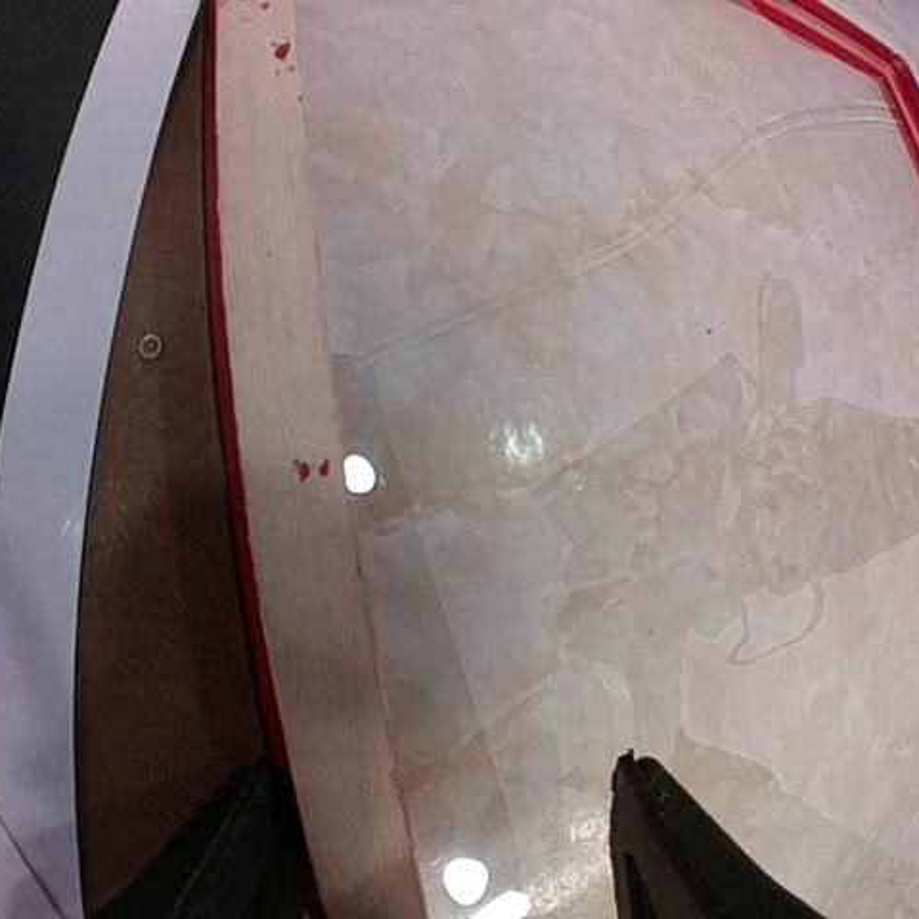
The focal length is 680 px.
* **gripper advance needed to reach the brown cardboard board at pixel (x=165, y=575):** 0.8 in
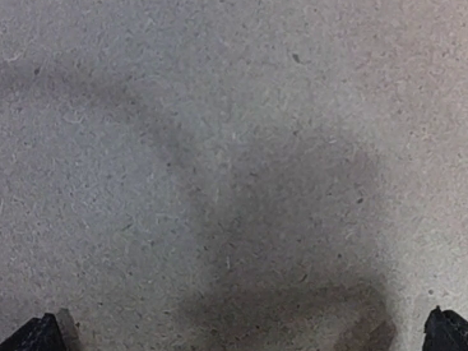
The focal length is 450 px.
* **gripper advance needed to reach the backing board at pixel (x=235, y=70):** 1.8 in
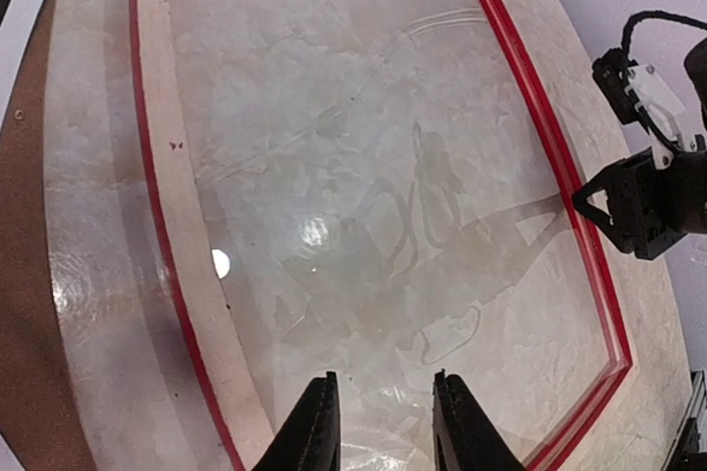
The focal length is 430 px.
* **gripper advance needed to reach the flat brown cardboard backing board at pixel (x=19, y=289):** 0.7 in
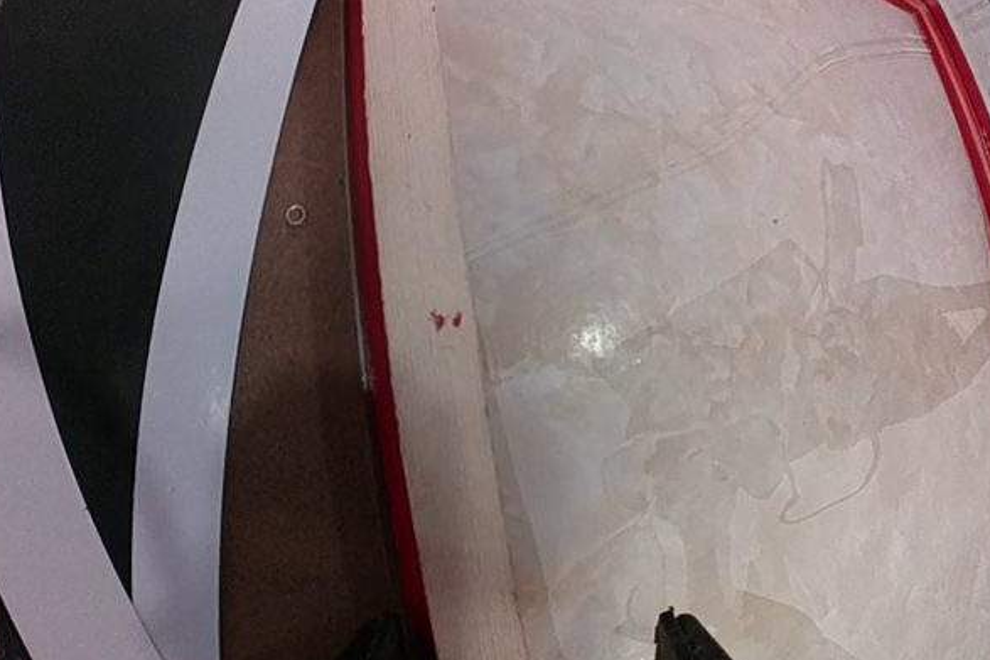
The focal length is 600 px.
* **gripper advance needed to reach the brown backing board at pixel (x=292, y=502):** 0.5 in
